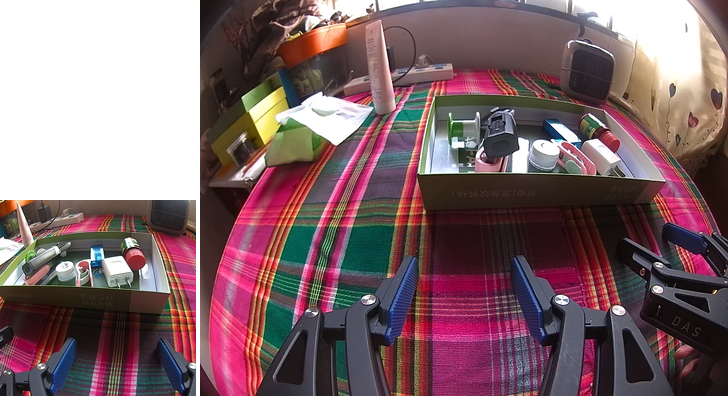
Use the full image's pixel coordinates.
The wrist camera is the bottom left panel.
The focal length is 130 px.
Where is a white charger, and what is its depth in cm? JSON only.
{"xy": [118, 272], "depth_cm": 15.3}
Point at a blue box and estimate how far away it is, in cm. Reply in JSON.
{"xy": [97, 254], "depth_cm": 18.8}
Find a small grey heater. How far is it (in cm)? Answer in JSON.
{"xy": [168, 211], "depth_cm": 25.3}
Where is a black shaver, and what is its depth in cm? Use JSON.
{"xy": [41, 260], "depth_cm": 15.7}
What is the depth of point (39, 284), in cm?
16.8
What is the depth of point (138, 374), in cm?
10.3
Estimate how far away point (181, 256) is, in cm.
22.4
